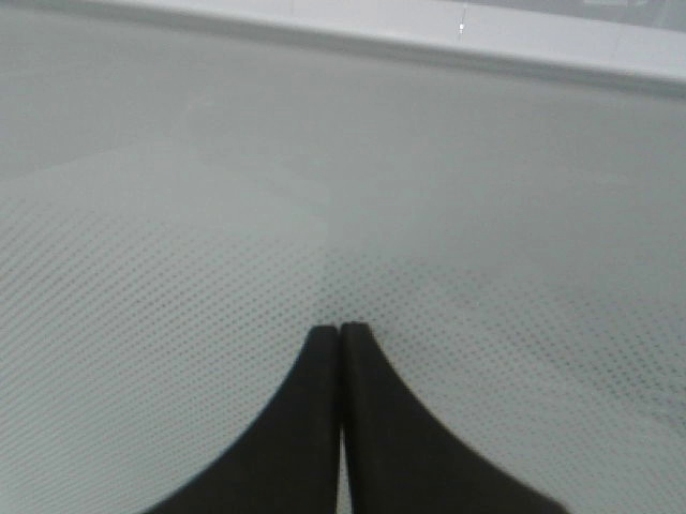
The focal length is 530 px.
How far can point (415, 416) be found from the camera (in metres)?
0.080

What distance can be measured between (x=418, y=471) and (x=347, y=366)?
0.108 feet

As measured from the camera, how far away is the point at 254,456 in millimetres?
71

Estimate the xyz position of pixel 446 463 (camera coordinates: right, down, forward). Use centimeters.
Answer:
(1.3, 2.9, 6.7)

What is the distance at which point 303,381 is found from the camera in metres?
0.092

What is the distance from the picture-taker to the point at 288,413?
8.2 cm

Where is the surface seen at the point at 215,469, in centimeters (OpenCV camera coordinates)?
(-1.6, 3.0, 6.7)

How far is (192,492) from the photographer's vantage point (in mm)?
62

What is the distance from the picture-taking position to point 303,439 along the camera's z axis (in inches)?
2.94

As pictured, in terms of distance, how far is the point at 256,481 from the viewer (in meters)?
0.065

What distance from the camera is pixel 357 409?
84mm

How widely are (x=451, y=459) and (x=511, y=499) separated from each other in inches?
0.43

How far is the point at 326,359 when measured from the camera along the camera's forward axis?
0.099 m

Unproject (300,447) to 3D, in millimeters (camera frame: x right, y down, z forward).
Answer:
(-6, 29, 73)
